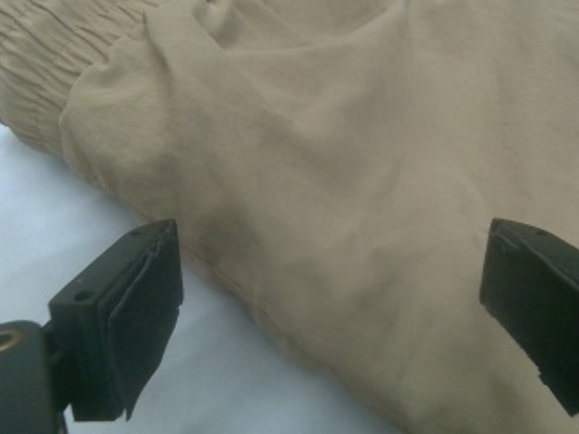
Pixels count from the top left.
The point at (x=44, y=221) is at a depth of 14.7 centimeters.
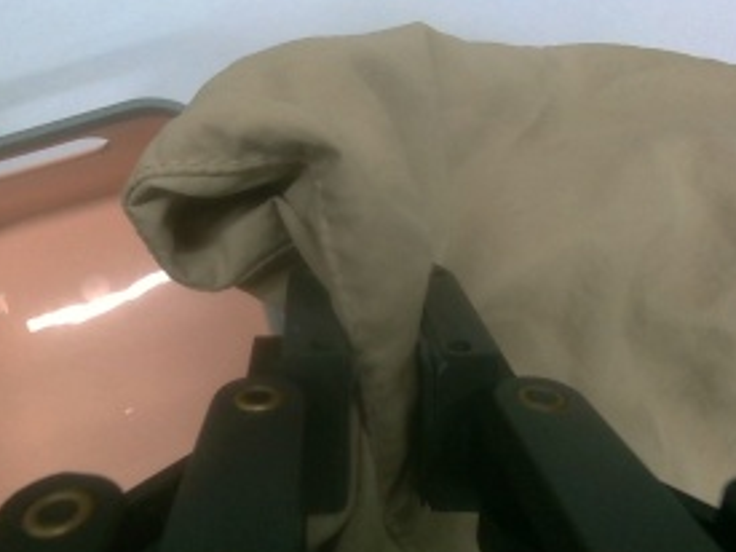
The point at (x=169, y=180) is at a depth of 9.2 centimeters.
